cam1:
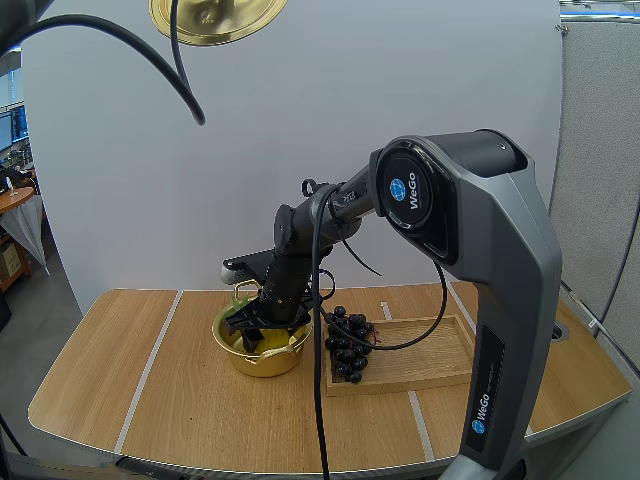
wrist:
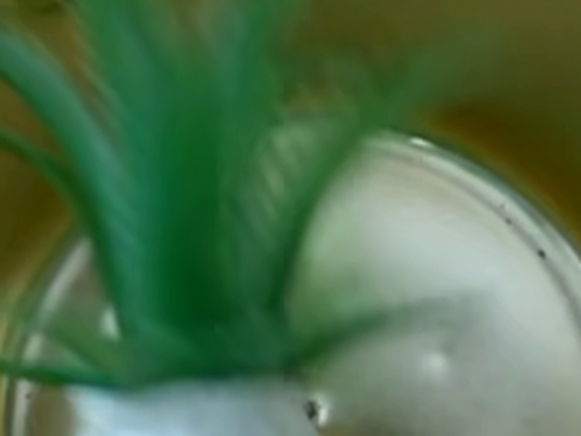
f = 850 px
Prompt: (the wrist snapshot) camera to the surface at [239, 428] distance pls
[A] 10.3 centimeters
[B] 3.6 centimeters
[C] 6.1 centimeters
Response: [A] 10.3 centimeters

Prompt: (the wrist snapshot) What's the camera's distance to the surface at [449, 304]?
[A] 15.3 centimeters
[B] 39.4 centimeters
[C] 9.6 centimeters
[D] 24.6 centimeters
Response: [A] 15.3 centimeters

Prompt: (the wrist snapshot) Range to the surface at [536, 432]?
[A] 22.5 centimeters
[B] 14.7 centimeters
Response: [B] 14.7 centimeters

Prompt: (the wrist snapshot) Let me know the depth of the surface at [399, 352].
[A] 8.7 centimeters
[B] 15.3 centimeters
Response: [B] 15.3 centimeters

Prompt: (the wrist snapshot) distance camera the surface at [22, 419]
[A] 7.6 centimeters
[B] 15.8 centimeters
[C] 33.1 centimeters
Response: [B] 15.8 centimeters

